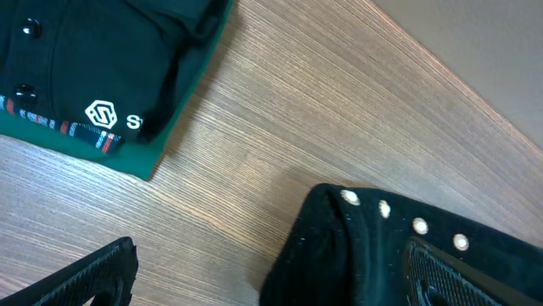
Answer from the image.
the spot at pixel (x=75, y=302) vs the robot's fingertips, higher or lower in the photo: lower
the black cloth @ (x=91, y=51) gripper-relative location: 13.1 centimeters to the left, 5.2 centimeters up, 14.0 centimeters forward
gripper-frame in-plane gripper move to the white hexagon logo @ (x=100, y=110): 12.8 centimeters to the left, 1.1 centimeters up
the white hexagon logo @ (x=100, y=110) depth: 20.4 centimeters
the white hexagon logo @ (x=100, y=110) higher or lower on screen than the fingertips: higher
